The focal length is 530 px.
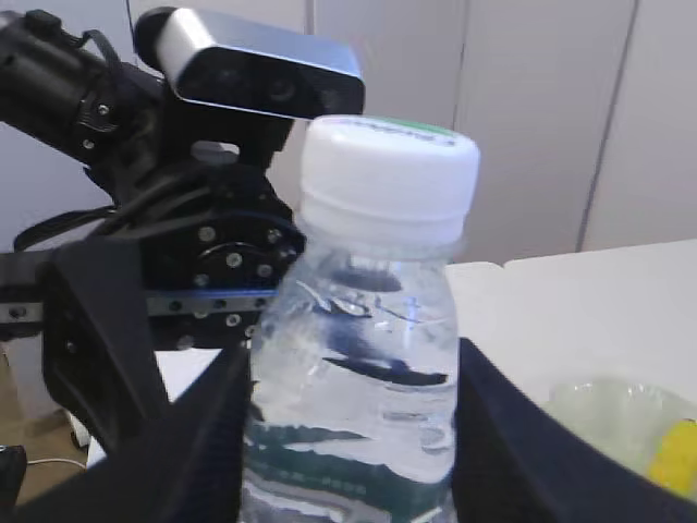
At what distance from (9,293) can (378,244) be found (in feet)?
0.569

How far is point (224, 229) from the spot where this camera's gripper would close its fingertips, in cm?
12.4

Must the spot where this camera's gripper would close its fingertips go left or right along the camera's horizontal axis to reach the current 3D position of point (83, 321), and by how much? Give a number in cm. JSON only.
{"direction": "left", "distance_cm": 8.4}

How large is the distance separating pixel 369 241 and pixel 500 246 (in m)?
1.547

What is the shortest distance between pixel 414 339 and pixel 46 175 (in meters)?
1.228

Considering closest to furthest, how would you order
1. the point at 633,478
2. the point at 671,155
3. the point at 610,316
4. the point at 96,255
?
the point at 633,478, the point at 96,255, the point at 610,316, the point at 671,155

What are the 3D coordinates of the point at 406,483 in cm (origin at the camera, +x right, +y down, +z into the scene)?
(1.0, 4.2, 9.3)

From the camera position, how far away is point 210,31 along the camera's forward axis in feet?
0.665

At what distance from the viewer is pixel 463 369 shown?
0.328 ft

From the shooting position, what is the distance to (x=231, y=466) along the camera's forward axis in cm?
9.2

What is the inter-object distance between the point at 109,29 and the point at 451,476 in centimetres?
114.2

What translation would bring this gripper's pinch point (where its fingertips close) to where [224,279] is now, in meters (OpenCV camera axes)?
(-0.054, -0.009, 0.114)

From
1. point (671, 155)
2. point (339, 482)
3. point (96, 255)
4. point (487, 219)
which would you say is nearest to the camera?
point (339, 482)

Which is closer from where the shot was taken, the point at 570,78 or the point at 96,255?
the point at 96,255

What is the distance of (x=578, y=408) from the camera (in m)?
0.570

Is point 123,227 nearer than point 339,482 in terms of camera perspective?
No

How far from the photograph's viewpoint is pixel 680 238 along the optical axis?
1.303 m

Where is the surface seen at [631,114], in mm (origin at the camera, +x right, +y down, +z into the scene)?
(719, -323, 1382)

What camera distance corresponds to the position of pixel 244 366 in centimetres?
10.2

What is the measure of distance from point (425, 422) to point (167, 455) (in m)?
0.043

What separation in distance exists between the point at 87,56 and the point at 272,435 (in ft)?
0.874

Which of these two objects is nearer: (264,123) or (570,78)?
(264,123)

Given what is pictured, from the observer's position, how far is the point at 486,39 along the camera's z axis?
1281 mm

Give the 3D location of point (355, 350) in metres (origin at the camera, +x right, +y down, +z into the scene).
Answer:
(0.001, 0.019, 0.092)

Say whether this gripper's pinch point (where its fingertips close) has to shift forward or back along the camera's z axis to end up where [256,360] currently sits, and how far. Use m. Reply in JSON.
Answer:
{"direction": "back", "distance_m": 0.018}

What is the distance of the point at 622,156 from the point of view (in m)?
1.440

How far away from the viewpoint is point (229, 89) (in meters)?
0.211
